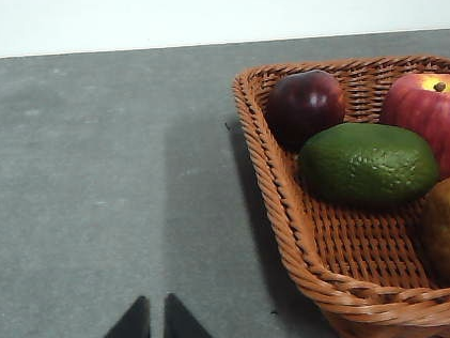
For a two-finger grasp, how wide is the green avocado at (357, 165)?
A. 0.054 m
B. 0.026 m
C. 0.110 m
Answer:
A
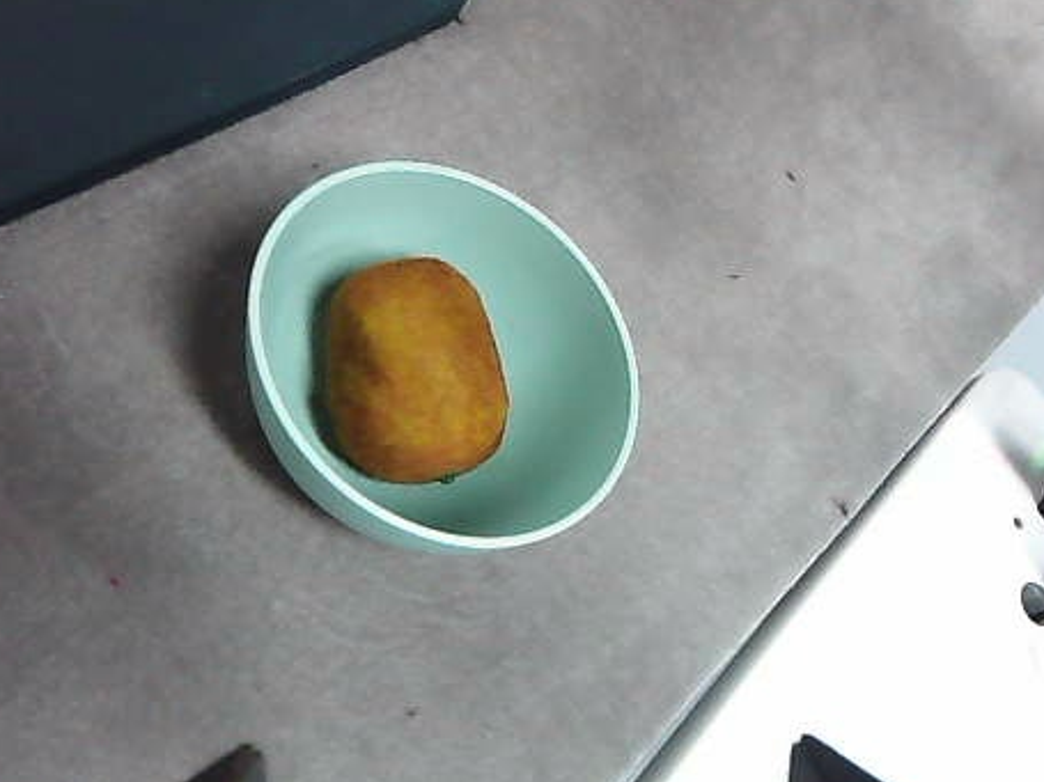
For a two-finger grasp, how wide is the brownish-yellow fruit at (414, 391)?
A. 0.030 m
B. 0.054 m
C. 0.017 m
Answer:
B
